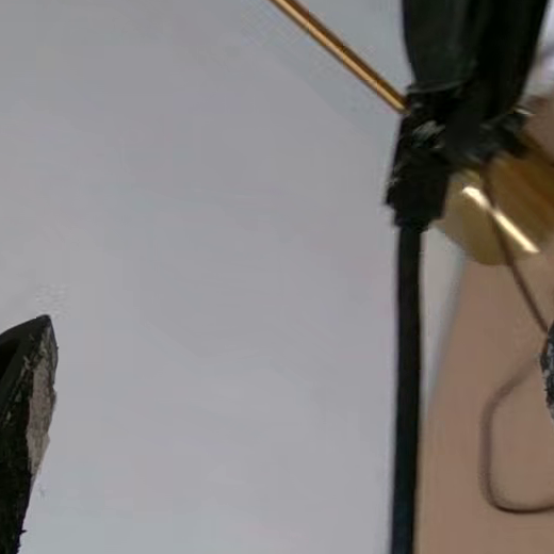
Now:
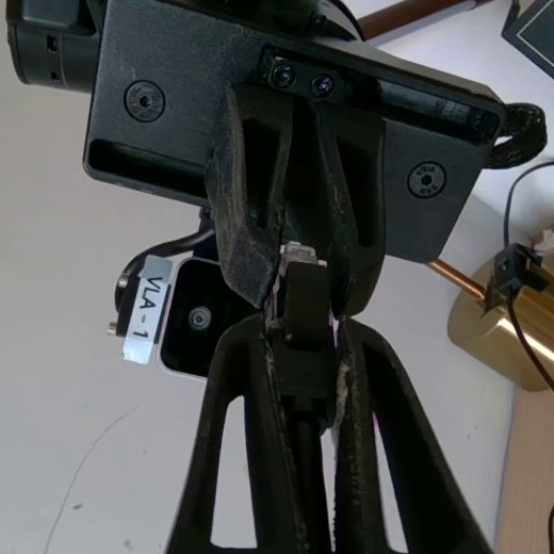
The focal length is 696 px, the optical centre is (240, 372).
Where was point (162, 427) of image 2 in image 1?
[79, 307]
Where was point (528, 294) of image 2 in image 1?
[505, 160]
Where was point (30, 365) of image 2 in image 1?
out of view
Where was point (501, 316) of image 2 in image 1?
[469, 183]
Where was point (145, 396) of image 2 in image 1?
[58, 268]
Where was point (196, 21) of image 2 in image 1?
moved
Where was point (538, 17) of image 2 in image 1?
out of view
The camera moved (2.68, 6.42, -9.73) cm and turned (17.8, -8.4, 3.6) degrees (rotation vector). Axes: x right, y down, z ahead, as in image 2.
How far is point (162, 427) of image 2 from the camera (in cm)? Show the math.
Same point in image 1: (79, 307)
Lens distortion: small
With the camera's turn undone = (79, 307) rotated by (-17.8, 8.4, -3.6) degrees = (185, 532)
Disparity in y = 532 - 427 = 105 px
Pixels from centre = 532 - 372 = 160 px
Depth = (focal length * move down - pixels from centre * move ahead) / disparity = (696 * 6.42 - 160 * (-9.73)) / 105 = (4468.32 - (-1556.8)) / 105 = 6025.12 / 105 = 57.4 cm
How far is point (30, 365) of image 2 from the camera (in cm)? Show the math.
Same point in image 1: out of view, so can't triangulate
Estimated depth ~ 54.7 cm
